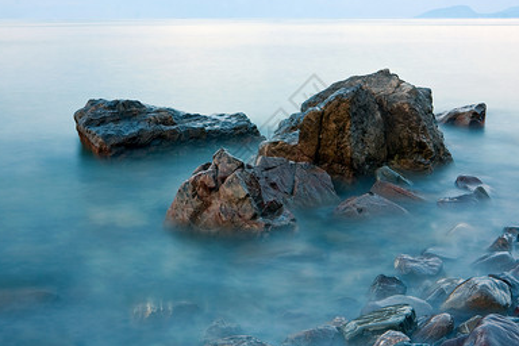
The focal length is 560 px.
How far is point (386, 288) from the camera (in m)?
5.867
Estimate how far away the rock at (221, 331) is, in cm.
521.9
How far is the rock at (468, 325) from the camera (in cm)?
481.6
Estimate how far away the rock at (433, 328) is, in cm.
481.6
